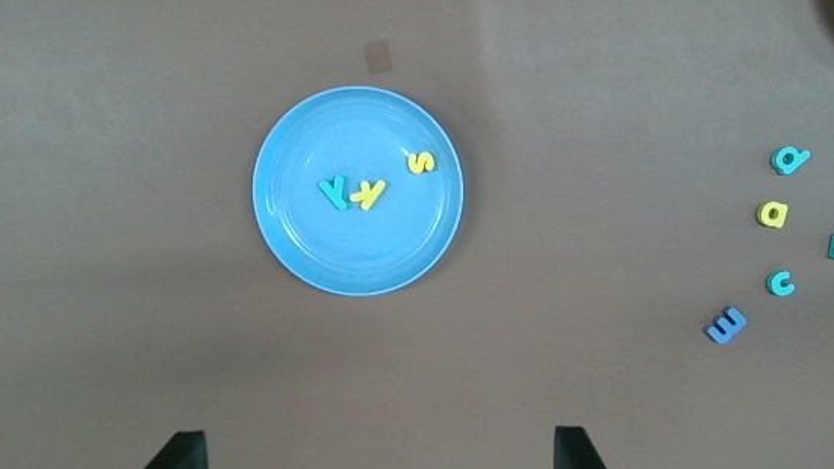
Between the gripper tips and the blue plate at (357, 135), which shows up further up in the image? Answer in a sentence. In the image, the blue plate at (357, 135) appears further up.
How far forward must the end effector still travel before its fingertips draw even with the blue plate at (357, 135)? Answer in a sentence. It's 0.410 m.
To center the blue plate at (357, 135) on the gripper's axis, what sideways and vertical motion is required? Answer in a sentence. It's 0.051 m to the left and 0.106 m up.
